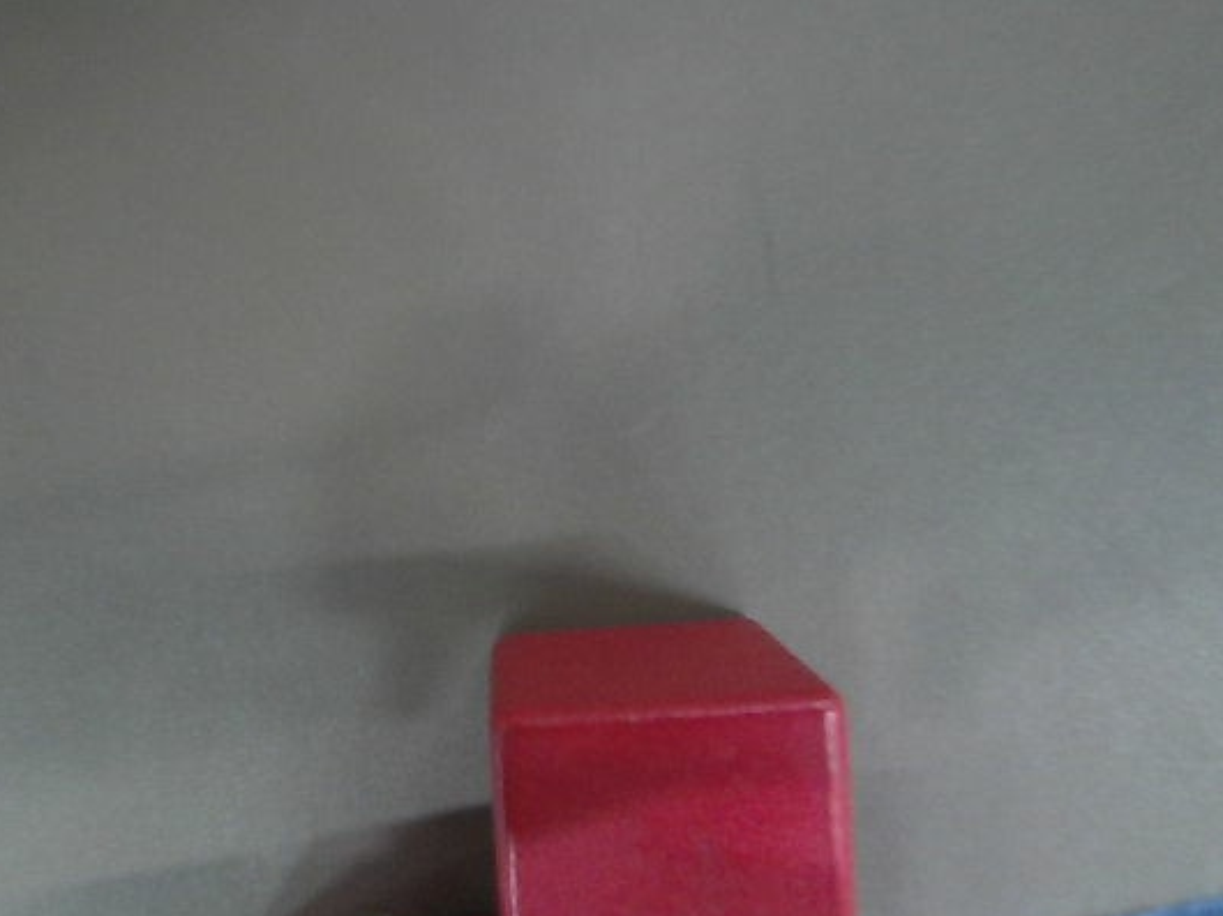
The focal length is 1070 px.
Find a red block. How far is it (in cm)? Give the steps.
Position in the image: (674, 783)
Edges: (494, 788), (847, 776)
Size in pixels = sqrt((847 - 494)^2 + (788 - 776)^2) = 353 px
Actual size: about 4.8 cm
Depth = focal length * actual size / size in pixels = 1070 * 4.8 / 353 = 14.5 cm
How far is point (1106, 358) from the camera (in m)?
0.20
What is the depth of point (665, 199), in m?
0.20
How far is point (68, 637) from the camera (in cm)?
19.8
